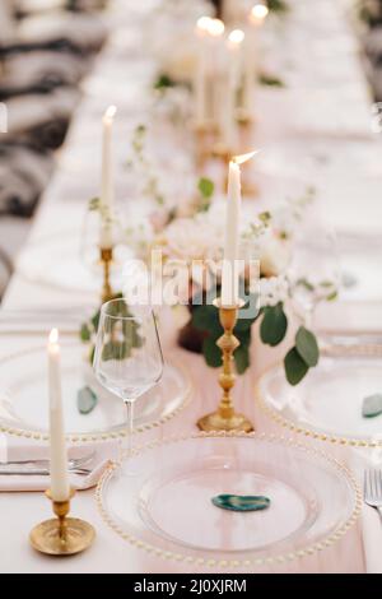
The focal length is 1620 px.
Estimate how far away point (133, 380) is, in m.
2.12
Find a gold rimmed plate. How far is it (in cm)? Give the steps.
Pixel: (231, 467)
Edges: (96, 495), (360, 502)
Size in pixels = √((360 − 96)² + (502 − 495)²) = 264 px
Actual size ≈ 33.9 cm
Distance = focal length × actual size / size in pixels = 1620 × 33.9 / 264 = 208.0 cm
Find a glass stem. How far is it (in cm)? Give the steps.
Pixel: (130, 423)
Edges: (129, 453), (130, 402)
Size in pixels = √((130 − 129)² + (453 − 402)²) = 51 px
Actual size ≈ 6.8 cm
Distance = focal length × actual size / size in pixels = 1620 × 6.8 / 51 = 216.0 cm
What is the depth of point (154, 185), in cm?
261.2
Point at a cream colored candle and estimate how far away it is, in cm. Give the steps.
Pixel: (56, 423)
Edges: (54, 329), (60, 500)
Size in pixels = √((60 − 54)² + (500 − 329)²) = 171 px
Actual size ≈ 20.2 cm
Distance = focal length × actual size / size in pixels = 1620 × 20.2 / 171 = 191.4 cm
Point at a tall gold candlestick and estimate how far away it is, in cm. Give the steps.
Pixel: (227, 379)
Edges: (224, 430), (228, 307)
Size in pixels = √((228 − 224)² + (430 − 307)²) = 123 px
Actual size ≈ 17.3 cm
Distance = focal length × actual size / size in pixels = 1620 × 17.3 / 123 = 227.9 cm
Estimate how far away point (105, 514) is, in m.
2.01
